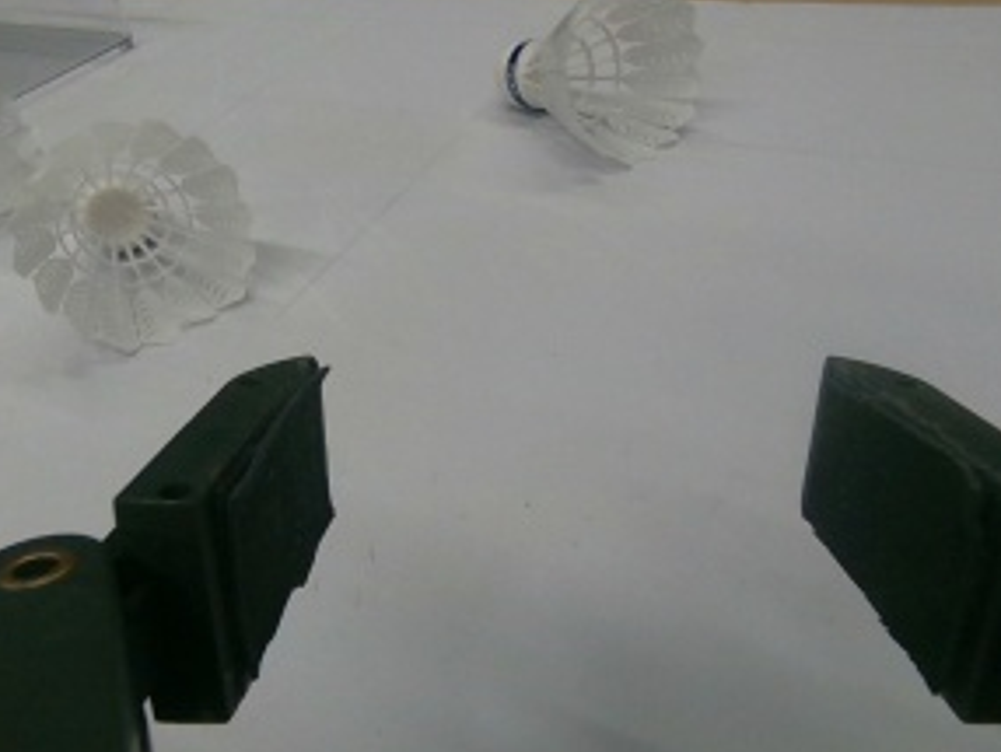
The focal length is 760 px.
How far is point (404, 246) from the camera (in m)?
0.249
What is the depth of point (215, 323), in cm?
23.1
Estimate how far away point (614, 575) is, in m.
0.155
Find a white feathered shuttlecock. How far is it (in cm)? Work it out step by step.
Position in the image: (607, 71)
Opposite edges: (559, 121), (692, 19)
Size in pixels = √((692 − 559)² + (121 − 19)²) = 168 px
Actual size ≈ 5.9 cm
Distance from the camera = focal length × actual size ÷ size in pixels = 760 × 5.9 ÷ 168 = 26.7 cm
